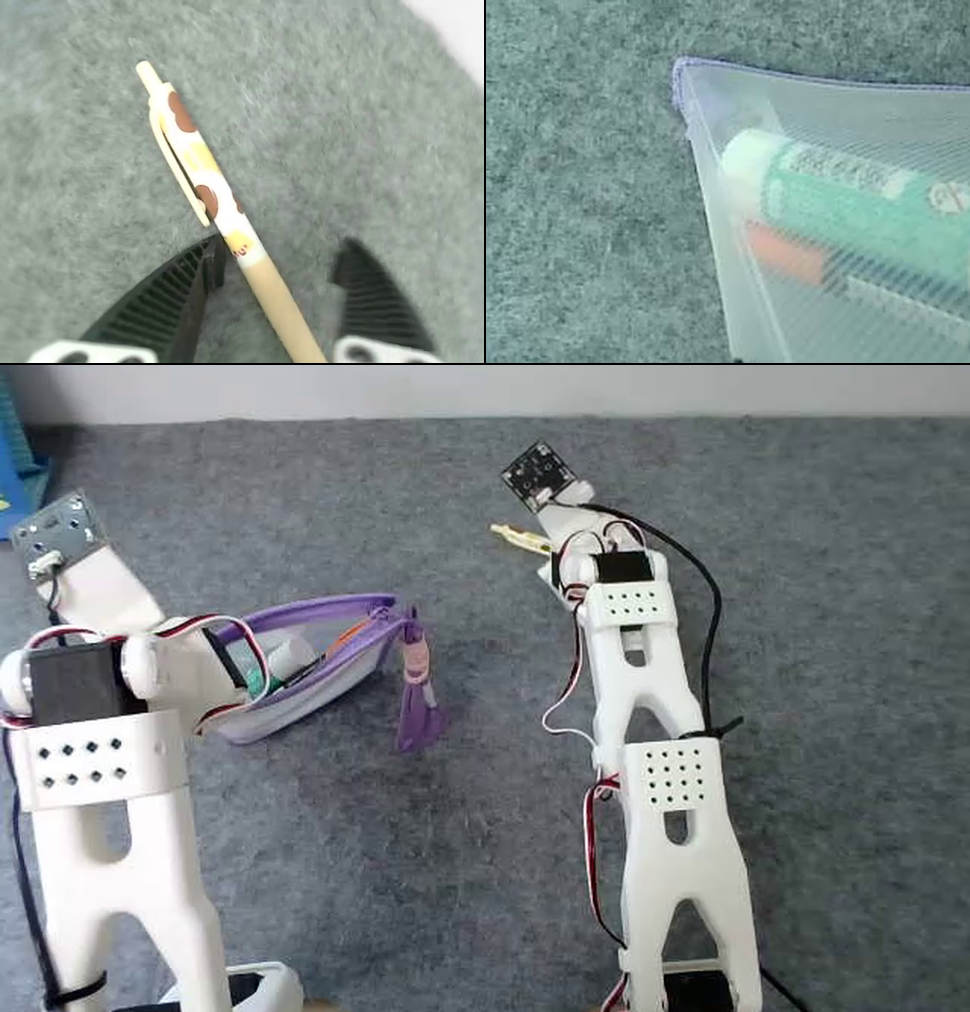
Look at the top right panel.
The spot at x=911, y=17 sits 10.5 inches from the camera.
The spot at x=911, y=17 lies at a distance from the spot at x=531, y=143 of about 5.0 inches.
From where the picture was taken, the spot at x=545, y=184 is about 10.2 inches away.
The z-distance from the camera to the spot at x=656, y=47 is 10.2 inches.
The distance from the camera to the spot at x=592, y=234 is 10.2 inches.
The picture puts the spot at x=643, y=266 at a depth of 10.2 inches.
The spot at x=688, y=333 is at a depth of 10.3 inches.
